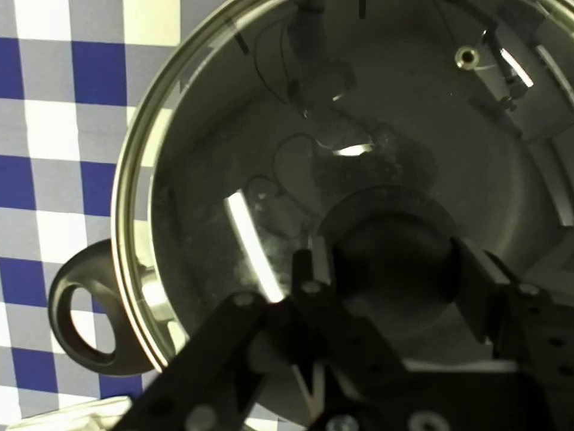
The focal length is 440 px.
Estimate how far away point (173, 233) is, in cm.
21.2
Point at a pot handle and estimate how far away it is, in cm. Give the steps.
Pixel: (85, 273)
Edges: (72, 257), (111, 374)
Span in pixels = √((111 − 72)² + (374 − 257)²) = 123 px
True span ≈ 7.2 cm
Depth = focal length × true span ÷ span in pixels = 440 × 7.2 ÷ 123 = 25.8 cm
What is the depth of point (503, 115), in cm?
19.8
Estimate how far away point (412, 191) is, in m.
0.174
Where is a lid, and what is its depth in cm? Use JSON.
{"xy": [449, 111], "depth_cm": 20.0}
